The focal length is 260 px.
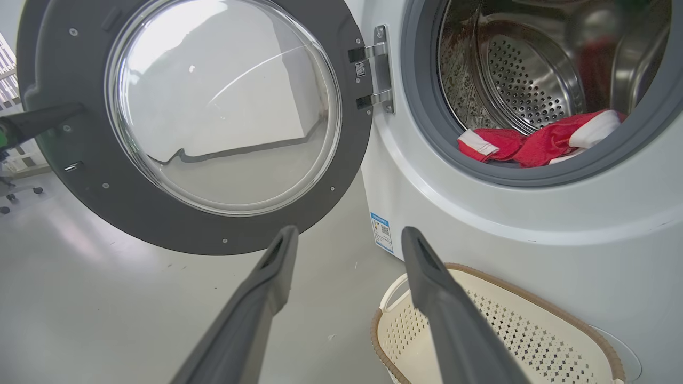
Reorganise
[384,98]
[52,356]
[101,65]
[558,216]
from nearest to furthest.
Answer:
1. [101,65]
2. [558,216]
3. [384,98]
4. [52,356]

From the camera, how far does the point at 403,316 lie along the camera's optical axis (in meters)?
0.48

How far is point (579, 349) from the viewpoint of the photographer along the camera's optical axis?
14.17 inches

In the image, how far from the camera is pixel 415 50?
1.325 feet

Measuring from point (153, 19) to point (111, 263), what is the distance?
3.216ft

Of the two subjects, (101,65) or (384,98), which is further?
(384,98)

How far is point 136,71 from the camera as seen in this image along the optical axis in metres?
0.30

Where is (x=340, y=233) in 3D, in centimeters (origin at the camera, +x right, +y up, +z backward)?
(-0.5, -7.4, -89.8)

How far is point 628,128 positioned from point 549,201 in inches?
4.74

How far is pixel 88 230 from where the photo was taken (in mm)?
1127

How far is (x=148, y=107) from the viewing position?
325 millimetres

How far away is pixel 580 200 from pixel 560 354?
0.25 metres

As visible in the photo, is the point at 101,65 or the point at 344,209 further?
the point at 344,209

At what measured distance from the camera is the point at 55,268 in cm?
94.6

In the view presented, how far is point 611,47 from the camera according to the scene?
0.46 m

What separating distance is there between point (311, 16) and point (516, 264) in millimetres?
485

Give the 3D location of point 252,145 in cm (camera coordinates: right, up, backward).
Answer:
(-13.7, 10.3, -40.4)

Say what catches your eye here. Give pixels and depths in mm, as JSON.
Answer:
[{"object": "drum", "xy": [523, 70], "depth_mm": 610}]
